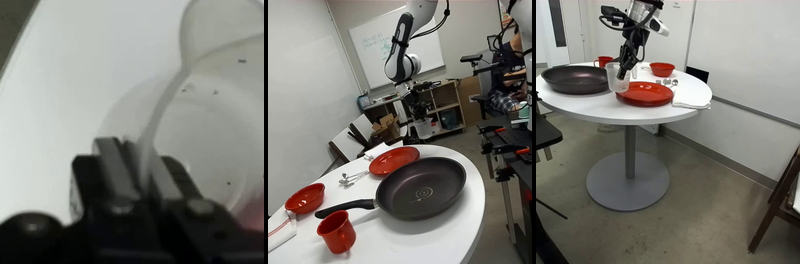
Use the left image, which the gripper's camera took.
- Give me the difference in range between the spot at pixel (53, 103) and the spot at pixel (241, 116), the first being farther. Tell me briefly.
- About 73 millimeters.
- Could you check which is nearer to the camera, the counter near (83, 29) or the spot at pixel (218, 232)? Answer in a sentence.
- The spot at pixel (218, 232) is nearer the lens.
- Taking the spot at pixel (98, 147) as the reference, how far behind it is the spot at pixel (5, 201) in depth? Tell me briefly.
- Estimated 130 millimeters.
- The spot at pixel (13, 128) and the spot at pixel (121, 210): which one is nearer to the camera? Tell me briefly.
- Going with the spot at pixel (121, 210).
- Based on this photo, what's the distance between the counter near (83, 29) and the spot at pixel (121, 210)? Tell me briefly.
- roughly 185 millimeters
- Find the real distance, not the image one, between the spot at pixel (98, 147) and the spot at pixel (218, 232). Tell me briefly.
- 49 millimeters or so.
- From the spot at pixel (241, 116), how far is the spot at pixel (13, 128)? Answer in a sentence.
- It's about 117 millimeters.
